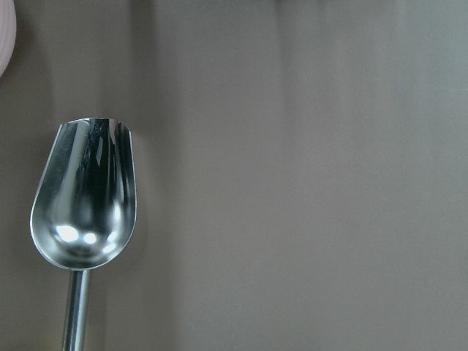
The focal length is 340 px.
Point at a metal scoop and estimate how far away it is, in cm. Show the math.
Location: (83, 213)
Opposite edges: (30, 219), (126, 245)
Size in pixels = sqrt((126 - 30)^2 + (245 - 219)^2) = 99 px
Actual size: about 9.1 cm
Depth = focal length * actual size / size in pixels = 340 * 9.1 / 99 = 31.3 cm
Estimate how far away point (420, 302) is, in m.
0.365
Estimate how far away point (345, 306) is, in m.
0.364
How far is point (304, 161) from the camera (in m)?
0.355
